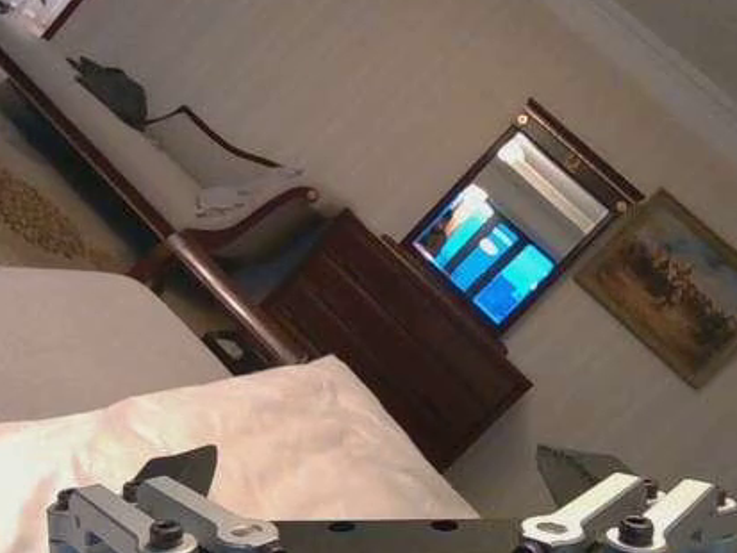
Which of these is closer to the viewer: the surface at (236, 206) or the surface at (270, 125)? surface at (236, 206)
Report the depth value at the surface at (339, 8). [cm] 377
What depth would a depth sensor at the camera report for the surface at (427, 11) in cm? 369
Find the depth of the surface at (259, 259). [cm] 349
200 centimeters — is the surface at (331, 2) closer than that to the camera? no
Distance of the surface at (339, 8) relative to the surface at (236, 206) in cm? 134
